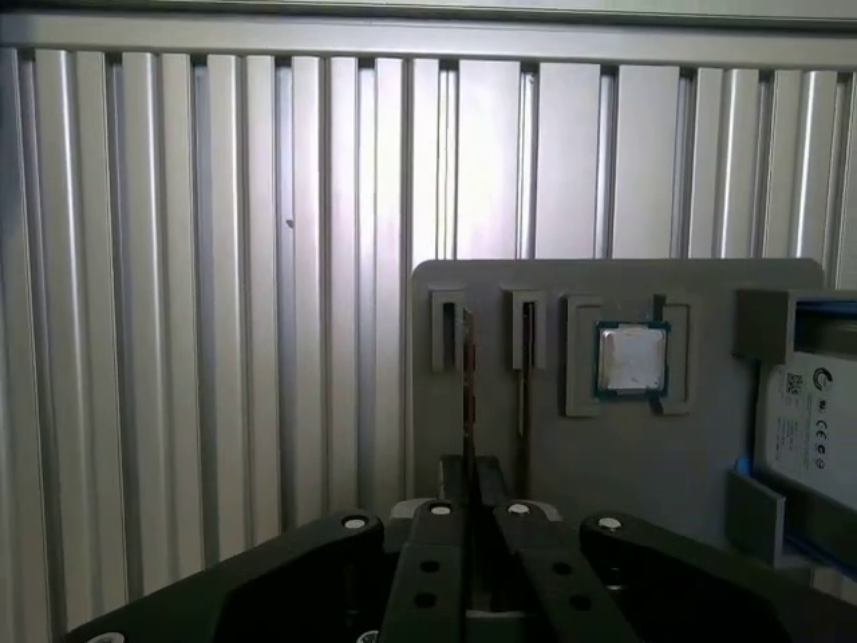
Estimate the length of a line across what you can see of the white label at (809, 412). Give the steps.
True size ≈ 5.7 cm
Opposite edges: (809, 354), (809, 486)
Size in the image = 486 - 354 = 132 px
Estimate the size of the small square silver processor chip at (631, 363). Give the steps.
True size ≈ 3.3 cm
Opposite edges: (630, 393), (633, 325)
Size in the image = √((633 - 630)² + (393 - 325)²) = 68 px
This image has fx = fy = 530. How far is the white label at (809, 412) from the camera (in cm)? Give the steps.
Distance from the camera = focal length × true size / size in the image = 530 × 5.7 / 132 = 22.9 cm
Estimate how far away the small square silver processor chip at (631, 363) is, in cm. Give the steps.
Distance from the camera = focal length × true size / size in the image = 530 × 3.3 / 68 = 25.7 cm
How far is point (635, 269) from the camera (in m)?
0.253
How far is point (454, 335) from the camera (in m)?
0.239
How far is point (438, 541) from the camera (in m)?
0.098
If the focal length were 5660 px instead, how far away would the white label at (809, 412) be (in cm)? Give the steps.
Distance from the camera = focal length × true size / size in the image = 5660 × 5.7 / 132 = 244.4 cm
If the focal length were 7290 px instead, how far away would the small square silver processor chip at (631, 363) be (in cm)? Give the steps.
Distance from the camera = focal length × true size / size in the image = 7290 × 3.3 / 68 = 353.8 cm
